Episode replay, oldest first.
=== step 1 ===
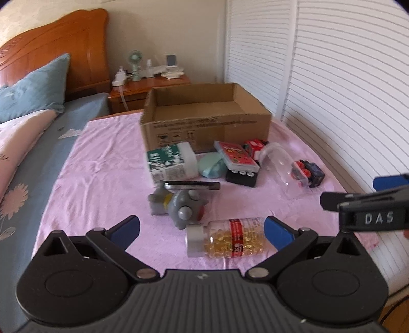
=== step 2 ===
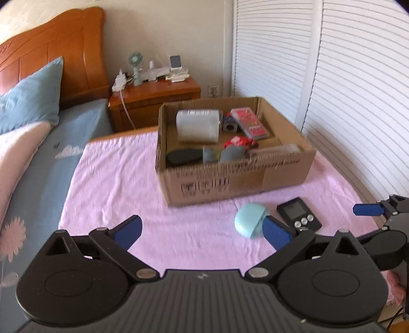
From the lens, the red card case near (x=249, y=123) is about 15 inches away.
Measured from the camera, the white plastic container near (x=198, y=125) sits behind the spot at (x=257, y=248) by 5 inches.
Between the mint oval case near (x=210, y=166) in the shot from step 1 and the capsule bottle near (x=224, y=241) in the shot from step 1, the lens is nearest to the capsule bottle.
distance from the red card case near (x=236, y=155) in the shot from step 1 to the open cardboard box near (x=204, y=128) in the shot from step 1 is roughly 3 inches
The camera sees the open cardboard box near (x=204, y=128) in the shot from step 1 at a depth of 13 inches.
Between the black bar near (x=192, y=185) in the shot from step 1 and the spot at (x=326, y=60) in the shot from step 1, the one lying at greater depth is the spot at (x=326, y=60) in the shot from step 1.
